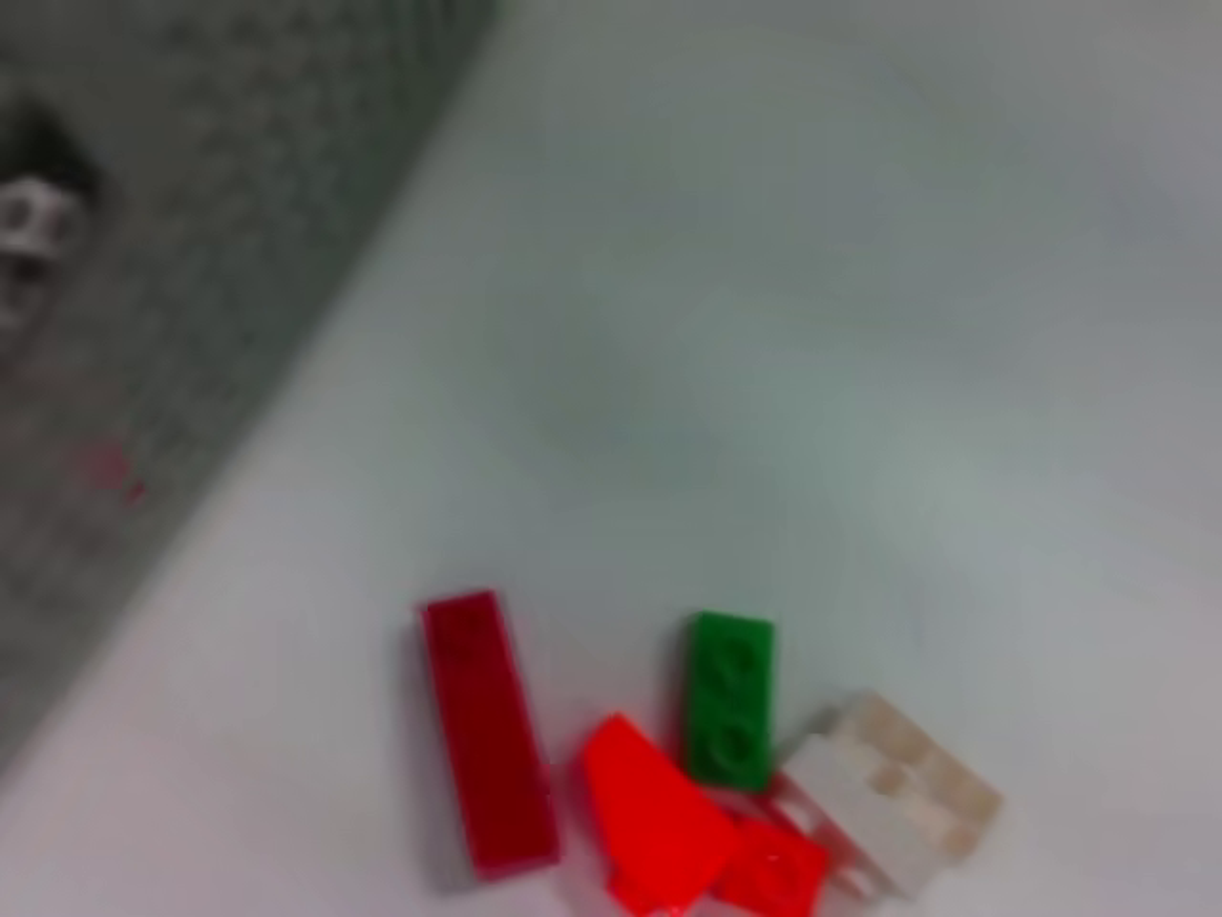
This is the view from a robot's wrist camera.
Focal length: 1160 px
[request] I need the length of the dark red block.
1: 8.7 cm
2: 4.9 cm
[reply] 2: 4.9 cm
[request] How much distance separates the camera from the dark red block?
1: 13.4 cm
2: 30.3 cm
3: 20.1 cm
[reply] 3: 20.1 cm
[request] Determine the physical width of the dark red block.
[reply] 1.5 cm
